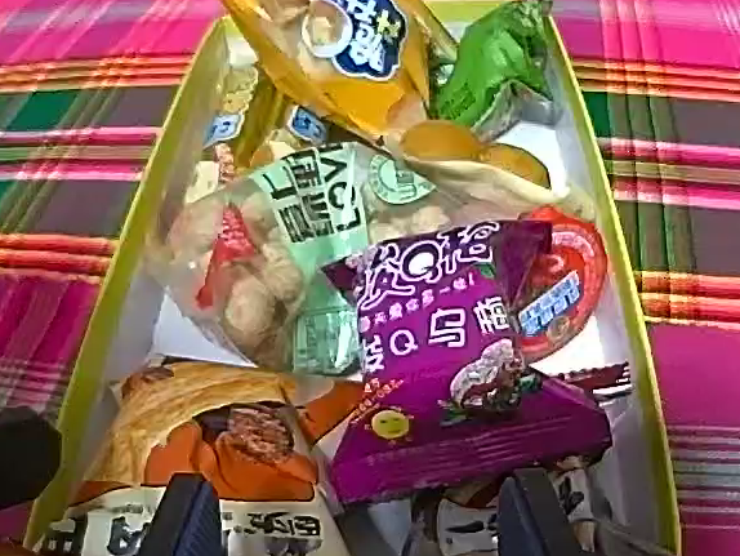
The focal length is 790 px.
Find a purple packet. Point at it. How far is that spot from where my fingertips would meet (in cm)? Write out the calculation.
Where the fingertips would meet: pixel (361, 503), depth ≈ 12.9 cm
Purple packet: pixel (454, 407), depth ≈ 17.1 cm
Ahead = object depth - fingertip depth = 17.1 - 12.9 = 4.2 cm
Right of the fingertips ≈ 2.1 cm
Down from the fingertips ≈ -1.0 cm
Total distance = sqrt(ahead^2 + right^2 + down^2) = sqrt(4.2^2 + 2.1^2 + (-1.0)^2) = 4.8 cm
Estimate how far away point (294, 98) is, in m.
0.292
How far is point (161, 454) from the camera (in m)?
0.159
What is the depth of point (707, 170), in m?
0.291
